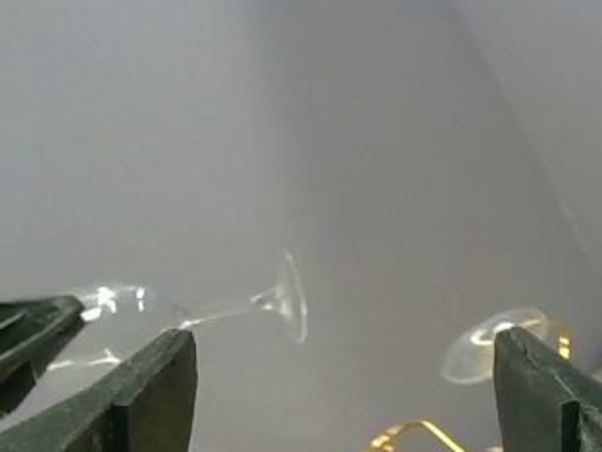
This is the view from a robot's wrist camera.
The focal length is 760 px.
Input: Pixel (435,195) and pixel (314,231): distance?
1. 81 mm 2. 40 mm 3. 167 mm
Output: 3
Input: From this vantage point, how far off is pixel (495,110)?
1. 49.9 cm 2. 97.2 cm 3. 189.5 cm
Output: 2
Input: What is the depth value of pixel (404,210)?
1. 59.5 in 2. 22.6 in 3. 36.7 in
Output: 3
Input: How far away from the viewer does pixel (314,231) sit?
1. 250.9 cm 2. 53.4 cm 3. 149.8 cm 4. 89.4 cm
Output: 4
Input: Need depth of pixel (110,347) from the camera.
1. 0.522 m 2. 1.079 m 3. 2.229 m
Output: 1
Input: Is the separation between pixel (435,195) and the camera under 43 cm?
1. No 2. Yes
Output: 1
